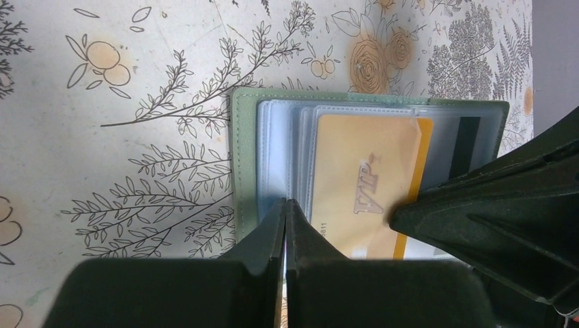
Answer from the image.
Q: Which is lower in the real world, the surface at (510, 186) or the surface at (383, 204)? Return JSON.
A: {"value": "surface at (383, 204)"}
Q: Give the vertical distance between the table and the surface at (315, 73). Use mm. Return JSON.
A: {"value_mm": 0}
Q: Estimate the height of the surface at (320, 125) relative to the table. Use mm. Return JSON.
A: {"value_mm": 27}
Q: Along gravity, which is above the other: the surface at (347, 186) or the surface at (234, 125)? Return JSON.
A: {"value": "surface at (347, 186)"}
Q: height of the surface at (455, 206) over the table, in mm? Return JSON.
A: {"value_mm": 68}
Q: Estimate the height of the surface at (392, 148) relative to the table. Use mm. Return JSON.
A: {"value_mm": 44}
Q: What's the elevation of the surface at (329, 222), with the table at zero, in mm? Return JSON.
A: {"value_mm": 21}
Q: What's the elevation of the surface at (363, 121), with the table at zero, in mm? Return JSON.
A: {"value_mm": 38}
